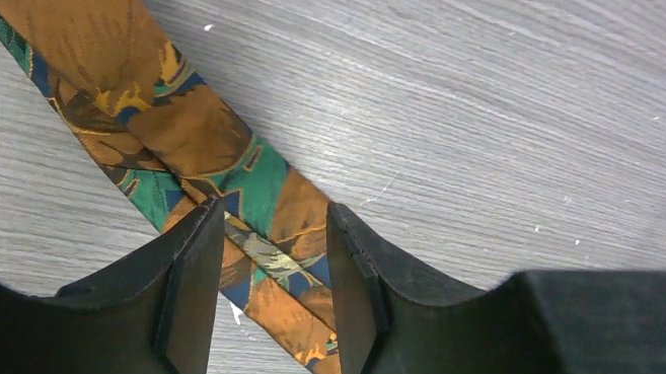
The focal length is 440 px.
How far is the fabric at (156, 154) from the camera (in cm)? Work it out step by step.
Physical size: about 5.1 cm
Endpoints: (120, 188), (218, 98)
Apparent size = sqrt((218 - 120)^2 + (188 - 98)^2) = 133 px
Depth = focal length * physical size / apparent size = 440 * 5.1 / 133 = 16.9 cm
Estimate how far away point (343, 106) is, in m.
0.184
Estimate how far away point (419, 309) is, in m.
0.050
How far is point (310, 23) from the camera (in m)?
0.168
